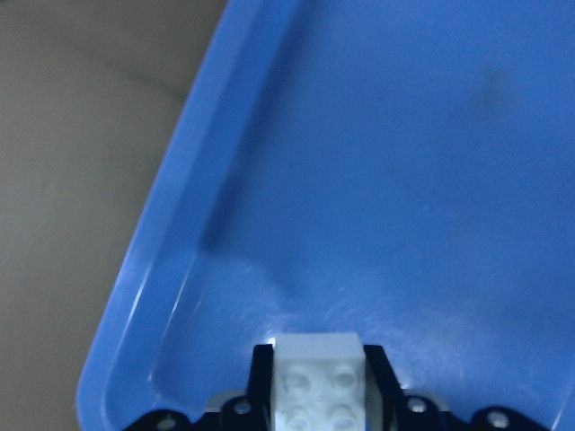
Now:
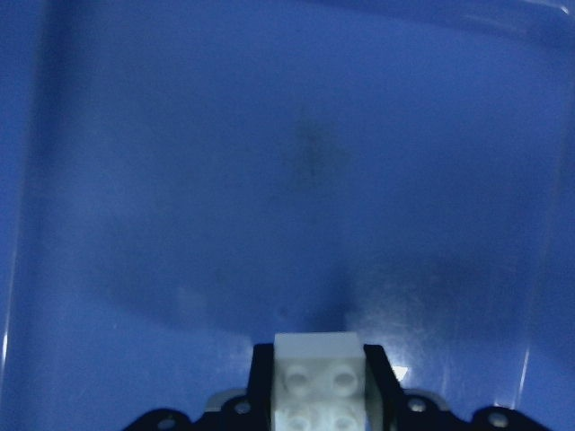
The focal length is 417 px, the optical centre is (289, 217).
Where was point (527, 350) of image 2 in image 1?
out of view
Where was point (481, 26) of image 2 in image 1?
out of view
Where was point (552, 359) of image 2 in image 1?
out of view
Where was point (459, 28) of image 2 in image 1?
out of view
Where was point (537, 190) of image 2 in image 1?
out of view
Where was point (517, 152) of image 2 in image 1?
out of view
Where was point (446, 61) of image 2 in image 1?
out of view
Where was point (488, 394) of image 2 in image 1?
out of view
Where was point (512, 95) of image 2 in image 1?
out of view
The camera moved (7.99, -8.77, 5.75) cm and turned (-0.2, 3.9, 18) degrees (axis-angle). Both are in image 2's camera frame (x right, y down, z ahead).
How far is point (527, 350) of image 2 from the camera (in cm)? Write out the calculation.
Same point in image 1: out of view, so can't triangulate
Depth by eye: about 18.1 cm
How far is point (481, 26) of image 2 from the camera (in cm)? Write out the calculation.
Same point in image 1: out of view, so can't triangulate
Depth by eye: about 17.3 cm
